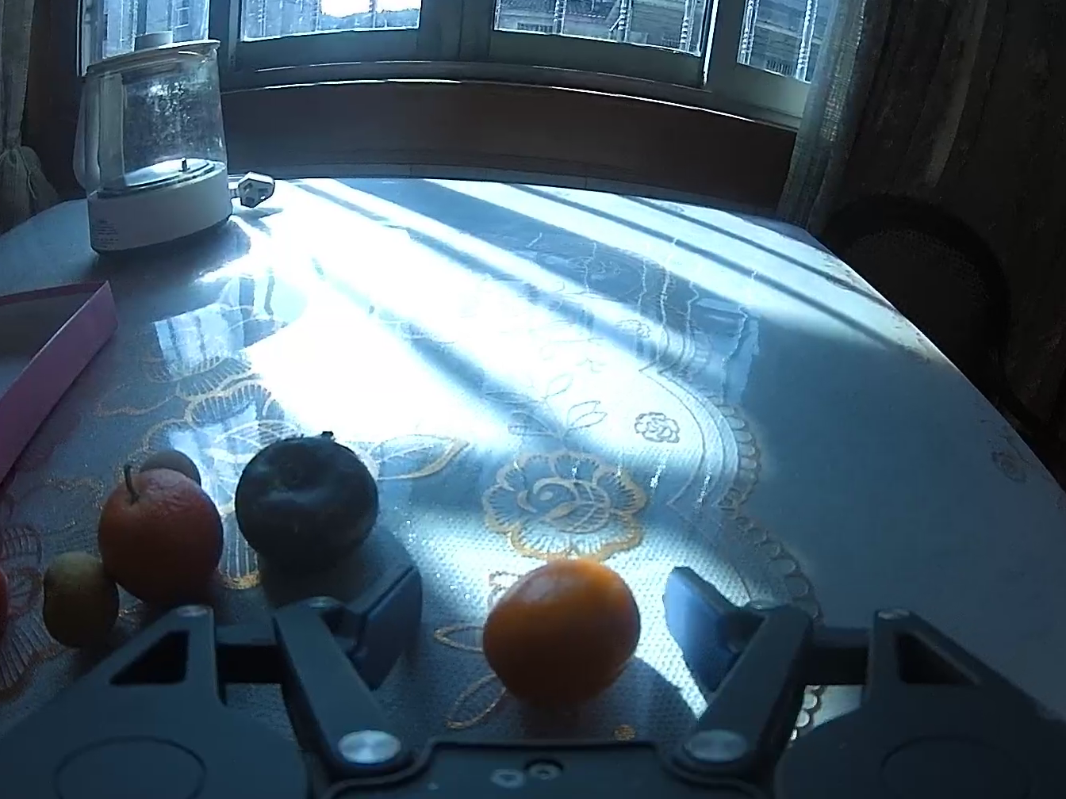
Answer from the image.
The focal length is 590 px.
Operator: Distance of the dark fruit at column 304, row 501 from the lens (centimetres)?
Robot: Its depth is about 15.9 centimetres.
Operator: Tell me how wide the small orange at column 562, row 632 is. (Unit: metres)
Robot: I'd put it at 0.038 metres.
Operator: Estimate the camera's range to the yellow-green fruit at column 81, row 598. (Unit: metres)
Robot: Depth: 0.121 metres.
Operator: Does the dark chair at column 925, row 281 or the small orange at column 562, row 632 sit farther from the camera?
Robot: The dark chair is the farther one.
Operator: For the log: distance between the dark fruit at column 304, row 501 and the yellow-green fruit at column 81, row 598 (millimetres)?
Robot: Close to 75 millimetres.
